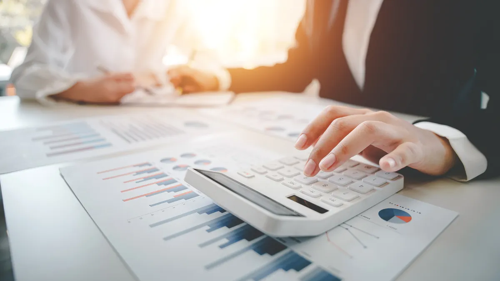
how far away is the white shirt cuff near x=460, y=149 from the camera in this shot
Tell me briefly. Depth: 414 mm.
Could you work out the distance between the calculator display screen near x=249, y=194 and the white shirt cuff near x=460, y=149? Tell me briefly. Straight line: 260 mm.
The calculator keypad near x=325, y=182 — real length? Tell me briefly. About 156 mm, I think.
What's the z-distance of the calculator display screen near x=249, y=194 from the camera? Answer in a sentence. It's about 313 mm away.
Guess how far the calculator keypad near x=325, y=182 is from the lens. Answer in a sentence. I'd say 353 mm.
